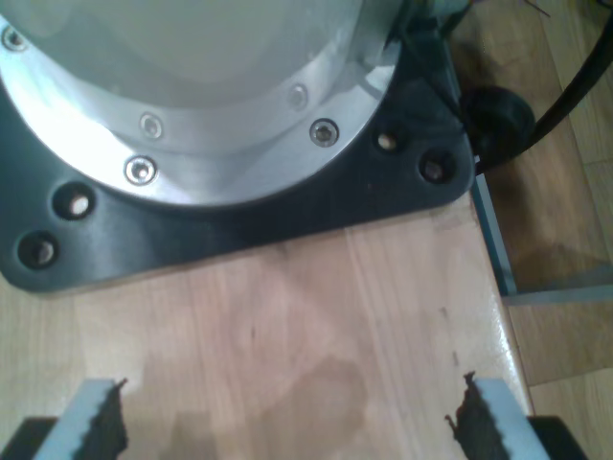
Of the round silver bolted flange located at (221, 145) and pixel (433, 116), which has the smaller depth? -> The round silver bolted flange located at (221, 145), it seems.
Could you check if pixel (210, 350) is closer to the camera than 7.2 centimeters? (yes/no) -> no
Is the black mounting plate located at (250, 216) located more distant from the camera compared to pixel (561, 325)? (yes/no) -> no
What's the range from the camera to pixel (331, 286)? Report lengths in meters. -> Its depth is about 0.18 meters.
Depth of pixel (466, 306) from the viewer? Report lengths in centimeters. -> Roughly 18 centimeters from the viewpoint.
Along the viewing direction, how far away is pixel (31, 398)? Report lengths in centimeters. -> Roughly 17 centimeters.
